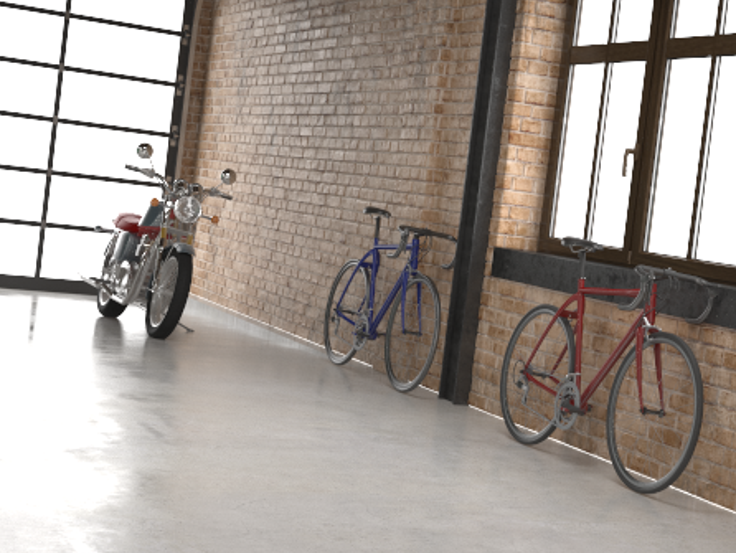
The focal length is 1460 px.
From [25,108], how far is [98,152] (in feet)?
2.44

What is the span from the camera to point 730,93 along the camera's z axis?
21.9ft

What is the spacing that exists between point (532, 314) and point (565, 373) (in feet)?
1.16

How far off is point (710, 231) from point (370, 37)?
407 centimetres

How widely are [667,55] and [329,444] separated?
256 centimetres

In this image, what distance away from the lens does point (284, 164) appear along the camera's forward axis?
11.6 metres

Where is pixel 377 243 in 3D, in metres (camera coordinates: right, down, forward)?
(0.06, -0.21, 9.27)

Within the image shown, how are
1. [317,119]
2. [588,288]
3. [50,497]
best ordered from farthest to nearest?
[317,119] → [588,288] → [50,497]

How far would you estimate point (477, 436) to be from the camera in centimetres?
723

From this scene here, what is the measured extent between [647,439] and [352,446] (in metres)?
1.34

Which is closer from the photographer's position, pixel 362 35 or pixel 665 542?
pixel 665 542

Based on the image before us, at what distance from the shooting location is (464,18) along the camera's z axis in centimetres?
880

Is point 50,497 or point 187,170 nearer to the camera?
point 50,497

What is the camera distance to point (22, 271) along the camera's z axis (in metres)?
13.6

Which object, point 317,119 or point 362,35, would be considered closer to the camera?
point 362,35

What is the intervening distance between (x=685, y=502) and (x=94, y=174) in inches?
347

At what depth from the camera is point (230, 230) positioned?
12.8 meters

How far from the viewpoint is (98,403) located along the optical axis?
7.03 m

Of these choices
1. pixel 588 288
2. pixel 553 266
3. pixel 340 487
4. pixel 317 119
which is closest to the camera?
pixel 340 487

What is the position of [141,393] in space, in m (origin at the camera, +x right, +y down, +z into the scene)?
(-1.12, 0.58, 7.47)

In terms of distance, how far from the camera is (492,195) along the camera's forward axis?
8.23 m

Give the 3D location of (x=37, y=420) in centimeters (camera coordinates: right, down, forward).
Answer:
(-139, 61, 644)

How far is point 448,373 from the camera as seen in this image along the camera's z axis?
845cm
